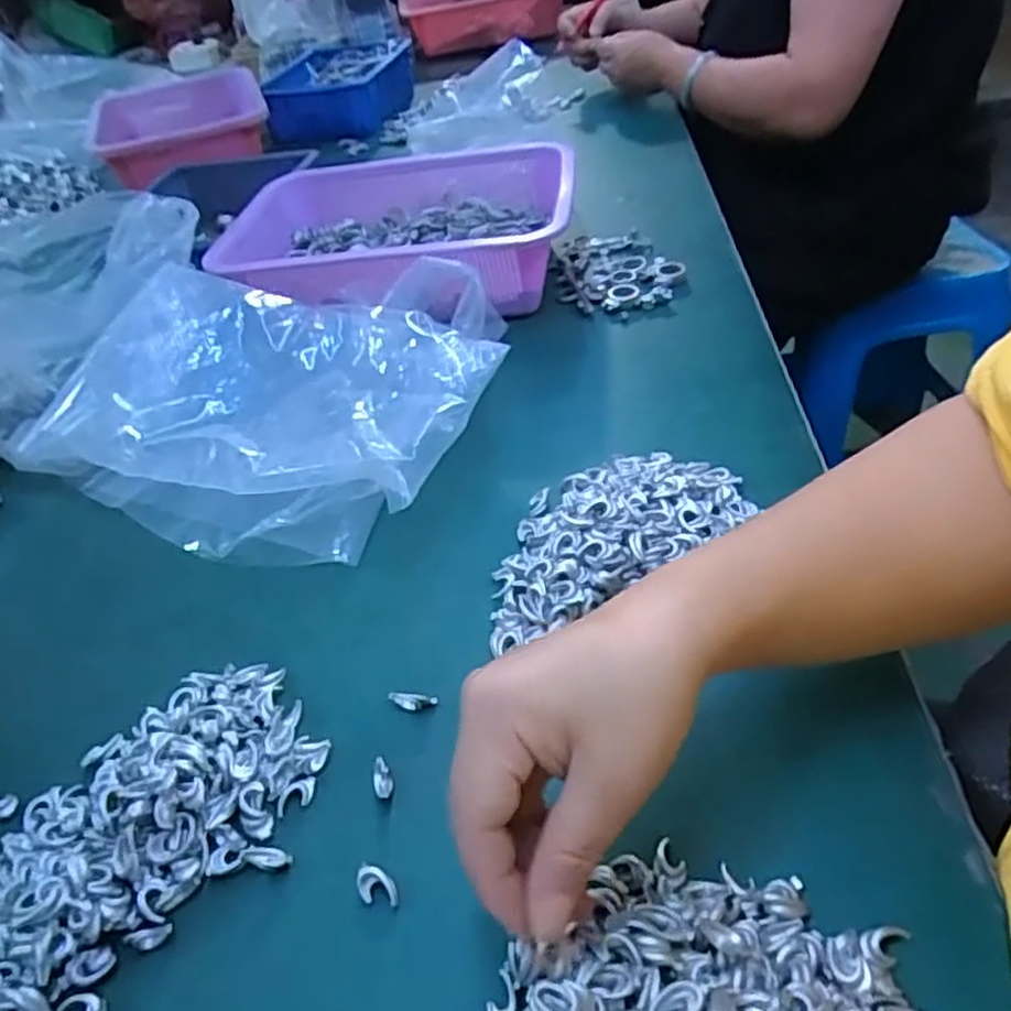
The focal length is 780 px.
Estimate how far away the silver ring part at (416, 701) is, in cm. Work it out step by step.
Endpoints: (388, 700), (438, 702)
Physical span ~ 2.4 cm
Span in pixels = sqrt((438 - 388)**2 + (702 - 700)**2) = 50 px
Distance from the camera = focal length * physical span / span in pixels = 780 * 2.4 / 50 = 37.4 cm
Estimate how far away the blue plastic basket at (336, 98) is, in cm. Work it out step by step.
Endpoints: (265, 100), (413, 83)
Physical span ~ 23.2 cm
Span in pixels = sqrt((413 - 265)**2 + (100 - 83)**2) = 149 px
Distance from the camera = focal length * physical span / span in pixels = 780 * 23.2 / 149 = 121.4 cm
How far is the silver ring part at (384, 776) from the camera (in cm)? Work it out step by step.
Endpoints: (379, 756), (385, 801)
Physical span ~ 2.1 cm
Span in pixels = sqrt((385 - 379)**2 + (801 - 756)**2) = 45 px
Distance from the camera = focal length * physical span / span in pixels = 780 * 2.1 / 45 = 36.4 cm
